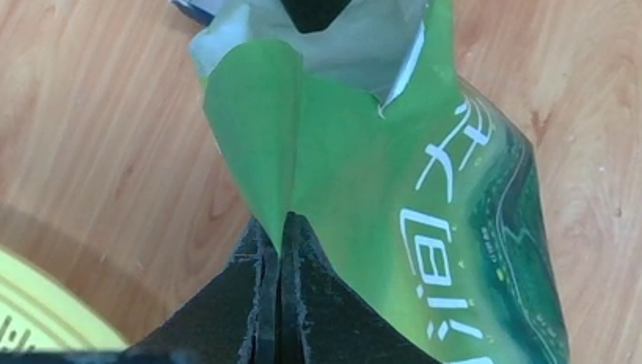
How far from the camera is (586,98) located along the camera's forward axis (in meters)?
0.426

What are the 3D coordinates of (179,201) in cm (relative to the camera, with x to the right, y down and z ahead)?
(-9.3, 1.3, 44.4)

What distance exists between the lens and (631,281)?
400 mm

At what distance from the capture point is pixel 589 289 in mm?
402

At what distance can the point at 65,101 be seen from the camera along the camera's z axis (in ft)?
1.541

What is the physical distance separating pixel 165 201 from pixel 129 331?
0.281 feet

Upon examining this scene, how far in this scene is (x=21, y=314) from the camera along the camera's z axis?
0.341 m

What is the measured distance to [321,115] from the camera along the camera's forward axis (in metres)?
0.169

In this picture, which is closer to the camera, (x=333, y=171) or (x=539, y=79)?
(x=333, y=171)

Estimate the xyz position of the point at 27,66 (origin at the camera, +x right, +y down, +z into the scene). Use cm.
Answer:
(-21.4, -8.4, 47.9)

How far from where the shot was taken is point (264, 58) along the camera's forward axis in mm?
143

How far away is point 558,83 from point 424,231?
0.237 metres

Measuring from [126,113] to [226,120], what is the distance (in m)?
0.343

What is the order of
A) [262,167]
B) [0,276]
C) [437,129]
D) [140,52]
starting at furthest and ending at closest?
[140,52]
[0,276]
[437,129]
[262,167]

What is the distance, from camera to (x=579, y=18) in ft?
1.433

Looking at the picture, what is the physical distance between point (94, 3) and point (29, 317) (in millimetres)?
246

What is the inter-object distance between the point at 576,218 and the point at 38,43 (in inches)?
15.19

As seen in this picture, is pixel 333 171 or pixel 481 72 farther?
pixel 481 72

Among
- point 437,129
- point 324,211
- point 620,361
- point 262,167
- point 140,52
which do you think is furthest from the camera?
point 140,52

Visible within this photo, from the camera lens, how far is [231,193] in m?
0.440

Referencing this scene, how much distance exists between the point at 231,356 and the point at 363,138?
4.92 inches

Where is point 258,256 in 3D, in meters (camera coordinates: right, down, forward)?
(-0.011, 0.013, 0.116)

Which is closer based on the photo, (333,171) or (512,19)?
(333,171)
